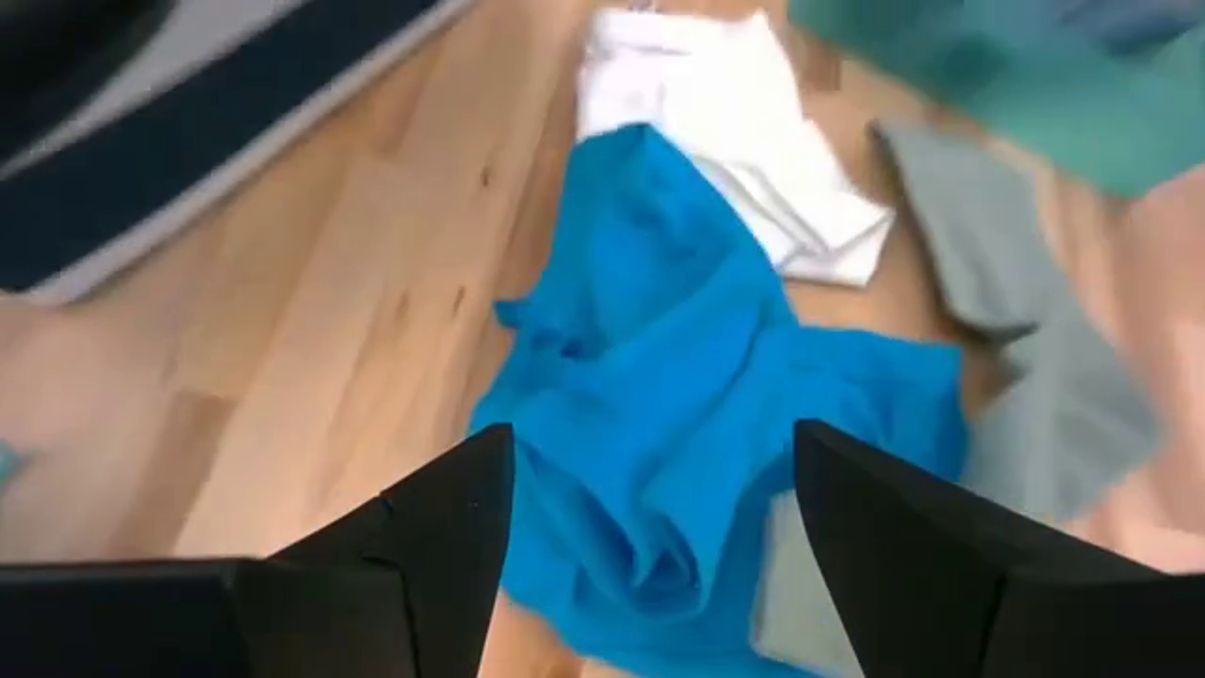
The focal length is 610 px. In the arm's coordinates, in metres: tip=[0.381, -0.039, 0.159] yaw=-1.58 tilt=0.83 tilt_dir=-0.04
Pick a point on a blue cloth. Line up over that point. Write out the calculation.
Blue cloth: at (667, 370)
Spot straight below the gripper: (625, 559)
Offset right in the picture ≈ 0.016 m
Offset up in the picture ≈ 0.068 m
Picture right, in the arm's axes = (cos(yaw), sin(yaw)) = (cos(-1.58), sin(-1.58)) = (-0.009, -1.000)
Picture up, in the arm's axes = (-sin(yaw), cos(yaw)) = (1.000, -0.009)
Move = offset right × picture right + offset up × picture up = 0.016 × (-0.009, -1.000) + 0.068 × (1.000, -0.009) = (0.068, -0.017) m
Target = tip + move = (0.381, -0.039) + (0.068, -0.017) = (0.449, -0.056) m
Distance to move = √(0.068² + (-0.017)²) = 0.070 m
Lined up before the move (within 0.02 m)? 0.070 ≥ 0.02, so no
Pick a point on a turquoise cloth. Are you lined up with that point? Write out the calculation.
Turquoise cloth: at (1102, 106)
Spot straight below the gripper: (625, 559)
Offset right in the picture ≈ 0.250 m
Offset up in the picture ≈ 0.221 m
Picture right, in the arm's axes = (cos(yaw), sin(yaw)) = (cos(-1.58), sin(-1.58)) = (-0.009, -1.000)
Picture up, in the arm's axes = (-sin(yaw), cos(yaw)) = (1.000, -0.009)
Move = offset right × picture right + offset up × picture up = 0.250 × (-0.009, -1.000) + 0.221 × (1.000, -0.009) = (0.219, -0.252) m
Target = tip + move = (0.381, -0.039) + (0.219, -0.252) = (0.600, -0.291) m
Distance to move = √(0.219² + (-0.252)²) = 0.334 m
Lined up (within 0.02 m)? 0.334 ≥ 0.02, so no
